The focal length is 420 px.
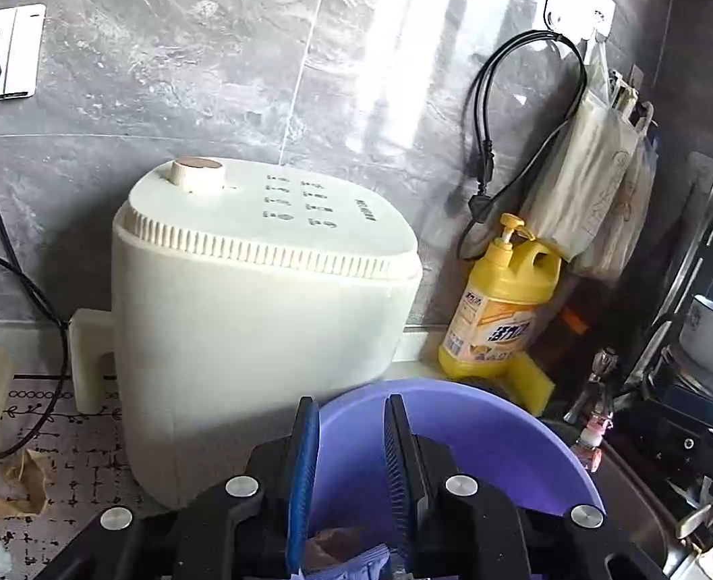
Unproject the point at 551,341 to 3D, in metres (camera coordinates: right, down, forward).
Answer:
(0.333, 0.086, 0.649)

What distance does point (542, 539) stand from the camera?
63mm

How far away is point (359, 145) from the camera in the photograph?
429mm

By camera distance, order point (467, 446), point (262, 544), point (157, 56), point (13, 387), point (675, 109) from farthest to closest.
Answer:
point (675, 109) > point (13, 387) > point (157, 56) > point (467, 446) > point (262, 544)

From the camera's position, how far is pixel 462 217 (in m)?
0.529

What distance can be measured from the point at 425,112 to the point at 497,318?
0.279 meters

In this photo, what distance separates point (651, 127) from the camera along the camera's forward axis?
1.557 feet

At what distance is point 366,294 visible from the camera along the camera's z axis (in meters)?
0.225

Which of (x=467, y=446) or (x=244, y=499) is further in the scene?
(x=467, y=446)

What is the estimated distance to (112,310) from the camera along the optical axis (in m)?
0.233

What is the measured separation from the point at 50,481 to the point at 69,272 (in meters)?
0.216

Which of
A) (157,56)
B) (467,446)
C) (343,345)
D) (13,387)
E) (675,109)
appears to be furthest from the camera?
(675,109)

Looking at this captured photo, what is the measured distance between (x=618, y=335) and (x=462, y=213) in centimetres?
33.8

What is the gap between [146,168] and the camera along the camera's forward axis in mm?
352

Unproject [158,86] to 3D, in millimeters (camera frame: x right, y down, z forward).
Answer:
(-180, -190, 318)

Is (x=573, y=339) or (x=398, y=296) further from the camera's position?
(x=573, y=339)

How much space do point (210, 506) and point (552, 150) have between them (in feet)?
1.870

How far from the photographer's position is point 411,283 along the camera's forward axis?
24.6 cm

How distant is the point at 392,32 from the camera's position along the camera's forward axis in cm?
37.3

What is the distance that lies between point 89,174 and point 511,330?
0.552 m

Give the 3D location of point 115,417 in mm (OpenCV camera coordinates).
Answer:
(-249, 130, 362)

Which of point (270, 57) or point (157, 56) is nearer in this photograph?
point (157, 56)

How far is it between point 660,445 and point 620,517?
4.70 inches
